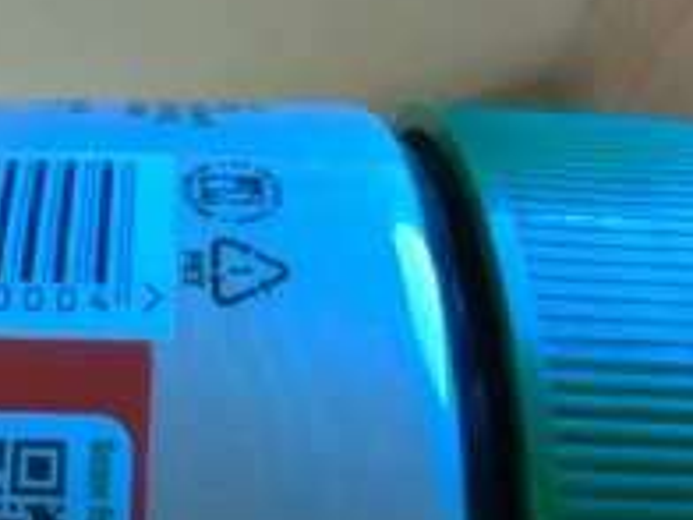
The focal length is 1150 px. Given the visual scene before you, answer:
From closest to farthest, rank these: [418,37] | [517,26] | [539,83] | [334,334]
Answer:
1. [334,334]
2. [418,37]
3. [517,26]
4. [539,83]

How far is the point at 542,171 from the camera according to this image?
0.08 m

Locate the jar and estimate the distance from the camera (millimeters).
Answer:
(68, 447), 62 millimeters

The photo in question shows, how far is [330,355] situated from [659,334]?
0.064 ft

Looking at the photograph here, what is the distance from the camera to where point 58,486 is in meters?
0.06

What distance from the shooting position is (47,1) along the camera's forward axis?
37.9 cm

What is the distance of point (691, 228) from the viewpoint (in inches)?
3.05

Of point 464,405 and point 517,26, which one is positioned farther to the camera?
point 517,26

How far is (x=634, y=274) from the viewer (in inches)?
2.92

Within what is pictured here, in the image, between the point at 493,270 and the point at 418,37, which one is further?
the point at 418,37

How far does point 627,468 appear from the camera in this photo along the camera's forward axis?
6.8cm

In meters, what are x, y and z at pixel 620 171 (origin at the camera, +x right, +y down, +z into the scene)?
(0.018, -0.006, 0.081)

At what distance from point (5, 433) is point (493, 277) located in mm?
31

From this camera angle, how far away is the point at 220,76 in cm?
54.8

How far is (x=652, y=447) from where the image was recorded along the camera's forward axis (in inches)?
2.70

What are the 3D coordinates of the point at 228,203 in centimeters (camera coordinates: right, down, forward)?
(-0.7, -0.4, 7.2)

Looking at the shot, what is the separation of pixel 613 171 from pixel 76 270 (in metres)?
0.04

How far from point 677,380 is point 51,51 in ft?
1.30
